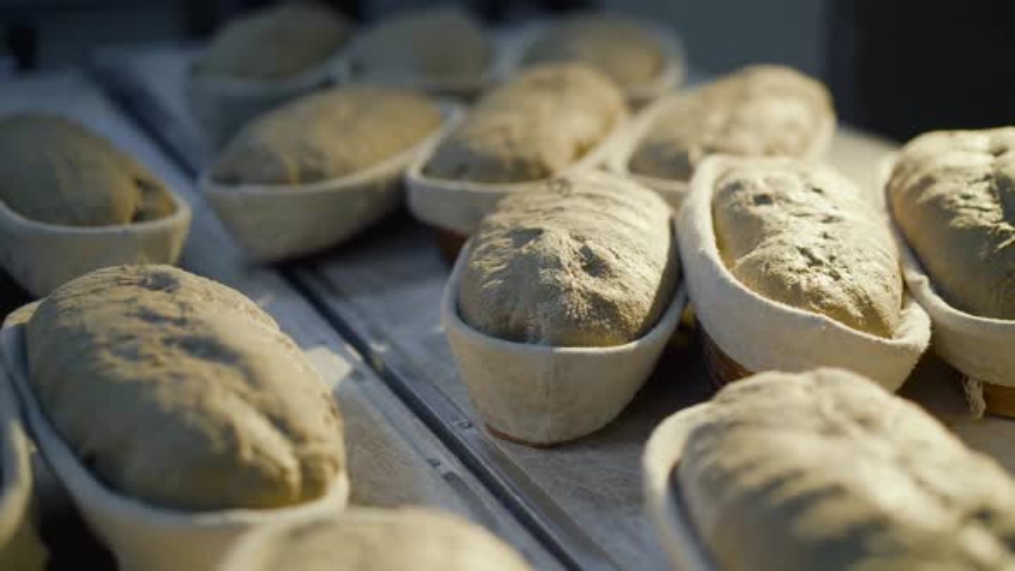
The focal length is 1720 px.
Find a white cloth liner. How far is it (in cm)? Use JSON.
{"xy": [315, 205], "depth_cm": 141.6}
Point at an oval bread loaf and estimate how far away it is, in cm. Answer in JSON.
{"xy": [181, 391], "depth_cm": 101.4}
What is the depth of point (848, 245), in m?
1.178
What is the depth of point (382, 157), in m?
1.483
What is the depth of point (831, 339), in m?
1.112
